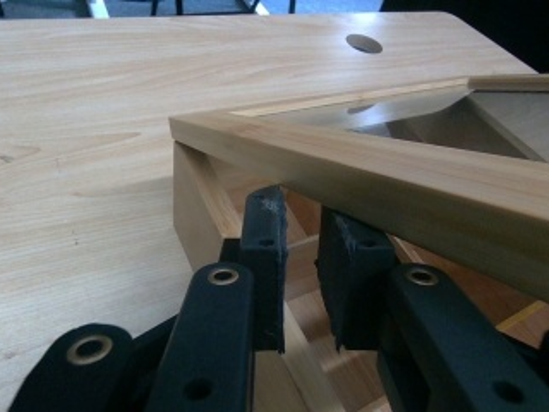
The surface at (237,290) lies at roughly 6.9 cm from the camera.
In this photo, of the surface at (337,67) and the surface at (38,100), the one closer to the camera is the surface at (38,100).
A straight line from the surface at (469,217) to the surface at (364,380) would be 16.8 cm long.
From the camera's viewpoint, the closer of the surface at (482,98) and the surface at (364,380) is the surface at (364,380).
